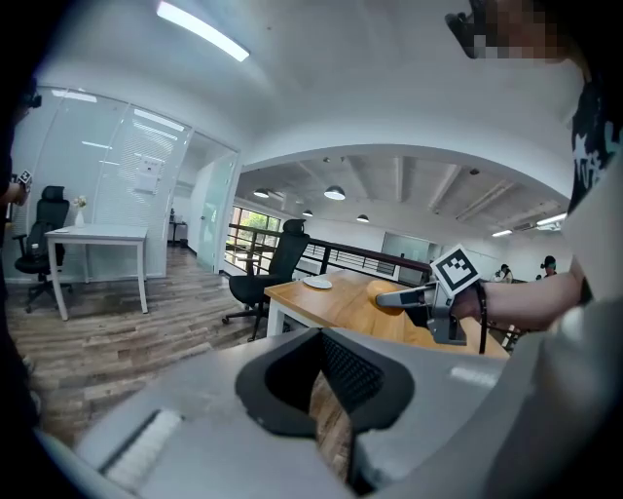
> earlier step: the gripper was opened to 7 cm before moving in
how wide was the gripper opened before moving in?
7 cm
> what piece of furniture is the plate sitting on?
the wooden table
> The plate at x=318, y=284 or the point at x=313, y=298, farther from camera?
The plate at x=318, y=284.
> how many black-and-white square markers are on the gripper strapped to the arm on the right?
one
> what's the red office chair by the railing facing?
there's no red one, that chair is black
